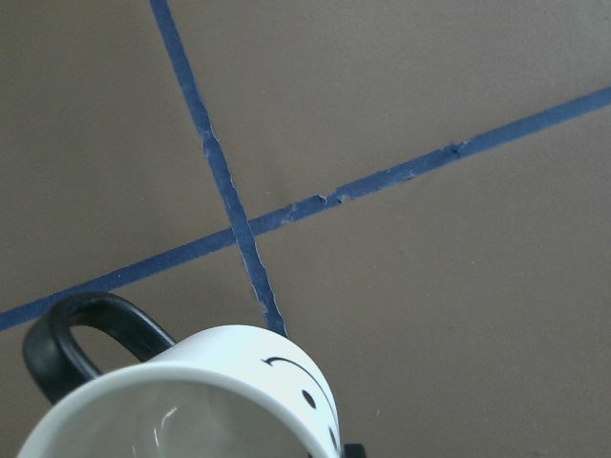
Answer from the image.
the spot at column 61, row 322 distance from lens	0.137 m.
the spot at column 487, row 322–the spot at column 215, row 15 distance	0.237 m.
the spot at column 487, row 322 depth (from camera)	0.240 m.
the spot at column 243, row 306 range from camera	0.249 m.
